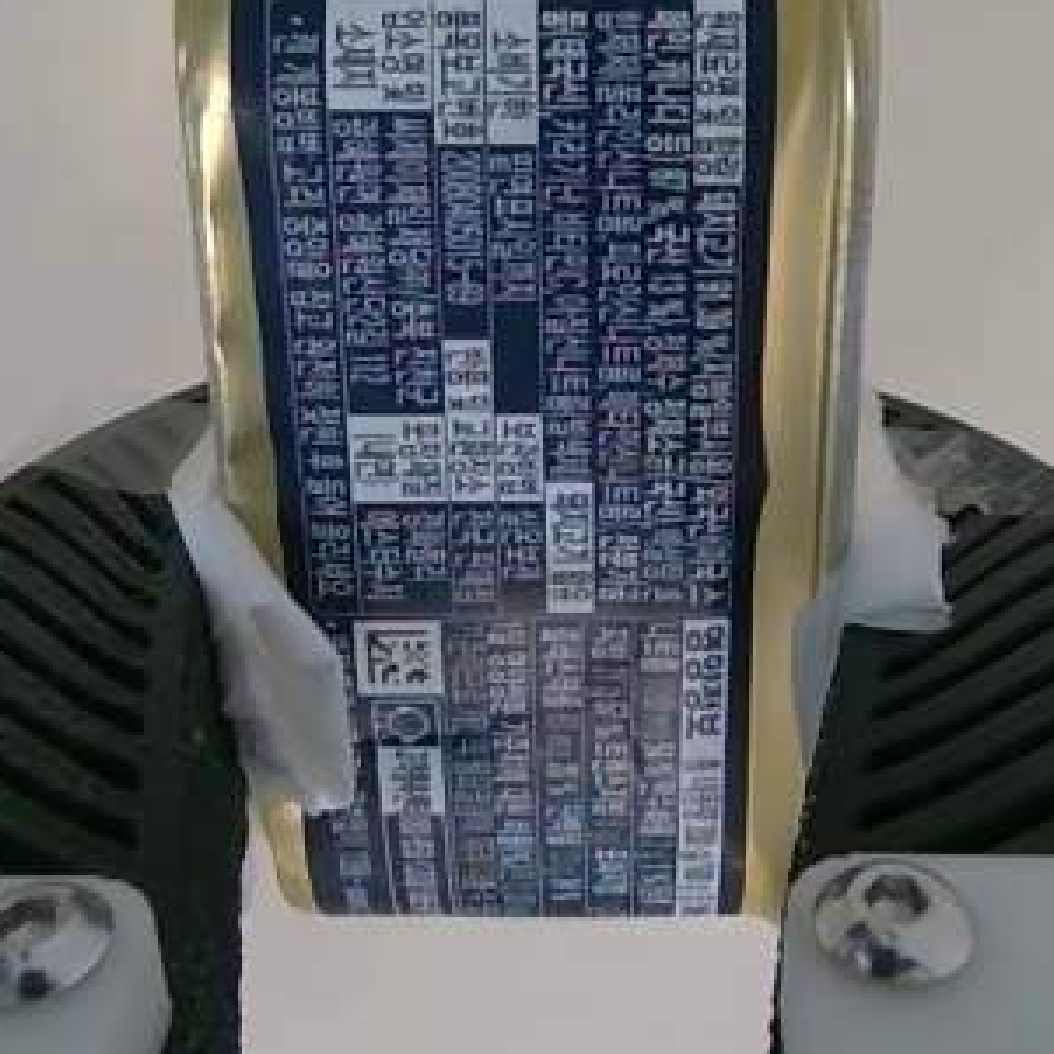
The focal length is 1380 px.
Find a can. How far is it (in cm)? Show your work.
Location: (534, 148)
Edges: (213, 423), (860, 382)
Span in the image = sqrt((860 - 213)^2 + (423 - 382)^2) = 648 px
True span ≈ 4.6 cm
Distance = focal length * true span / span in the image = 1380 * 4.6 / 648 = 9.8 cm
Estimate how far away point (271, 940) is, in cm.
23.4
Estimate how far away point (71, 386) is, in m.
0.20
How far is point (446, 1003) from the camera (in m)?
0.25
